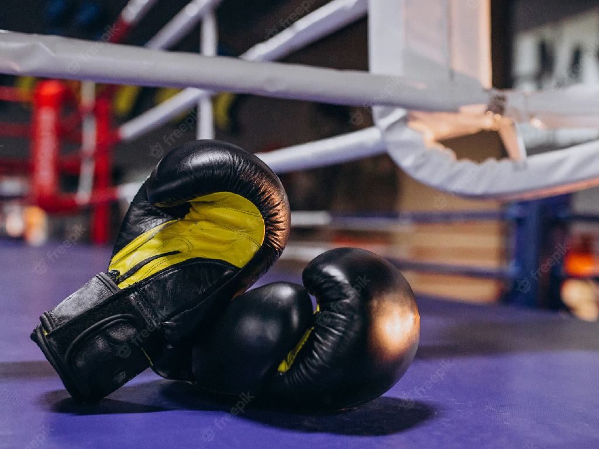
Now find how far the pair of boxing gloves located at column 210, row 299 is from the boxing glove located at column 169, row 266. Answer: 0.054 m
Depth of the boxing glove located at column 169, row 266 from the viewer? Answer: 0.927 m
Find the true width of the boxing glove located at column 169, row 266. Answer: 0.130 m
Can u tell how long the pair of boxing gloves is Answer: 0.371 m
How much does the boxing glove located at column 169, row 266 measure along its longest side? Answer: 0.297 m
